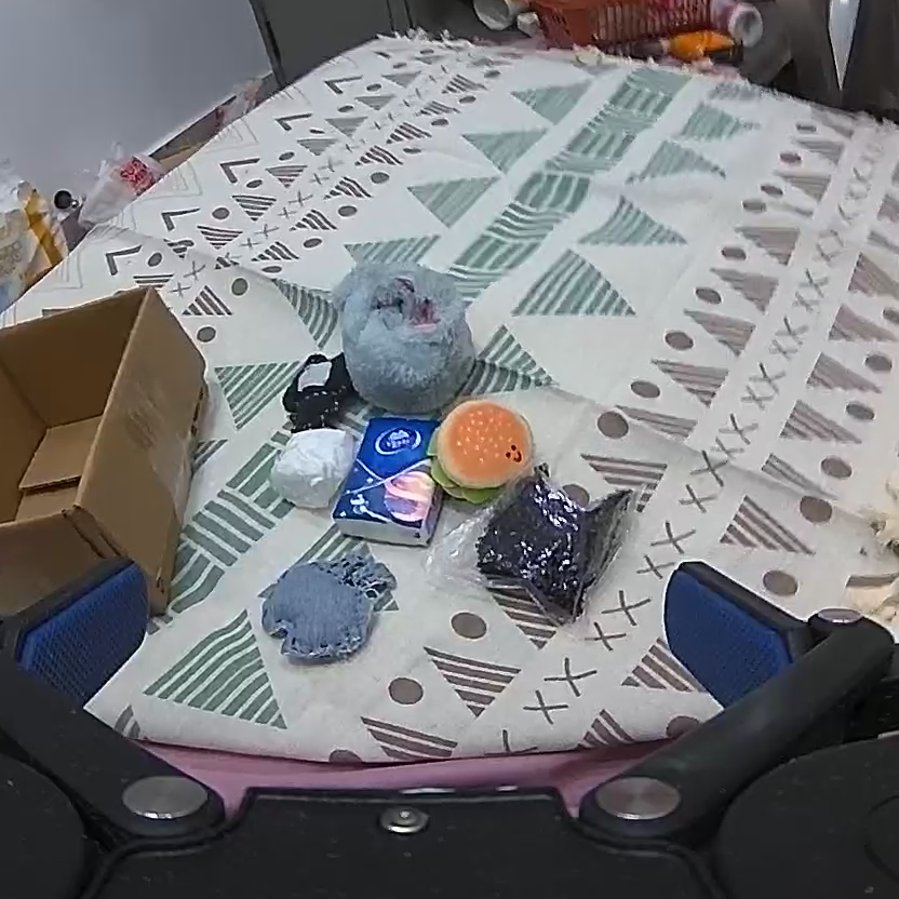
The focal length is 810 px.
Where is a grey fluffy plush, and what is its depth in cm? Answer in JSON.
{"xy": [401, 350], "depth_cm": 43.7}
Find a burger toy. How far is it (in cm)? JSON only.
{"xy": [482, 447], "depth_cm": 40.6}
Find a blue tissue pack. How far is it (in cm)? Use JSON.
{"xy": [392, 479], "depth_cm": 42.1}
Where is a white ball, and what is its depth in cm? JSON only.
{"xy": [314, 470], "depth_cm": 43.2}
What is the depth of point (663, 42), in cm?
75.1
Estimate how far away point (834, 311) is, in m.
0.456
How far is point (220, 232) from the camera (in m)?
0.697
